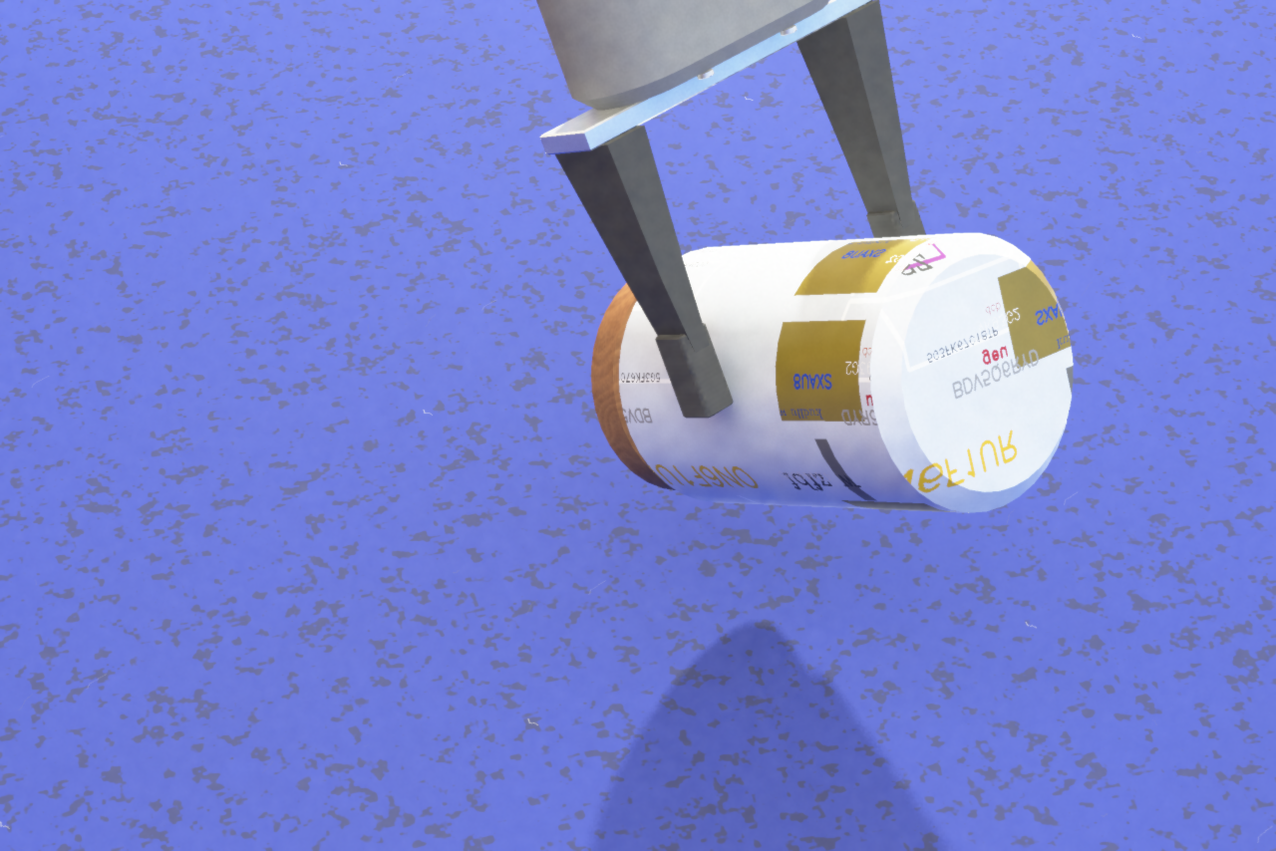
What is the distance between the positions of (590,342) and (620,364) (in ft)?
0.493

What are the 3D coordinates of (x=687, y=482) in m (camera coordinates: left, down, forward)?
(-0.015, 0.017, 0.980)

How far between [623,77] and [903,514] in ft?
0.704

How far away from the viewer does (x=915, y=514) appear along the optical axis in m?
1.049

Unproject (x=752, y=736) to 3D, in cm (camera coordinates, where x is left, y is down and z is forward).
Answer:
(-3.4, 9.3, 96.9)

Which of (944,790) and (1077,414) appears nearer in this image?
(944,790)

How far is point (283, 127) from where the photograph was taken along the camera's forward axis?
4.071ft

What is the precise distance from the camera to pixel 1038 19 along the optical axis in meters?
1.289

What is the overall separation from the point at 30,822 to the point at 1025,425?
311 mm

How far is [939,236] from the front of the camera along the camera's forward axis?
912 millimetres

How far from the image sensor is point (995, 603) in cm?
101.4

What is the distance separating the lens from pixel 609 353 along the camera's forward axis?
3.241ft

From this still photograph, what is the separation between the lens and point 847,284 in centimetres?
91.0

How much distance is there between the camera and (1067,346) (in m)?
0.928

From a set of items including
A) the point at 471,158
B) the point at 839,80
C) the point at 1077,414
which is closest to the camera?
the point at 839,80

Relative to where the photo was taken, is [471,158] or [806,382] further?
[471,158]

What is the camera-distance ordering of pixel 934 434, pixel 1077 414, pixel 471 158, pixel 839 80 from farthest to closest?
1. pixel 471 158
2. pixel 1077 414
3. pixel 839 80
4. pixel 934 434

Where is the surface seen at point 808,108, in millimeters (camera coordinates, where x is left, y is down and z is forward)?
(-65, -121, 1242)

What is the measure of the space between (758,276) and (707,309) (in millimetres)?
19

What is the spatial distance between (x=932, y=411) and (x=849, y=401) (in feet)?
0.075

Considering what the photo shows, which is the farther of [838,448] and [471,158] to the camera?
[471,158]

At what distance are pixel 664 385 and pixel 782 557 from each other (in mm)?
98

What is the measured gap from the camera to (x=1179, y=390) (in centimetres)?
109.7
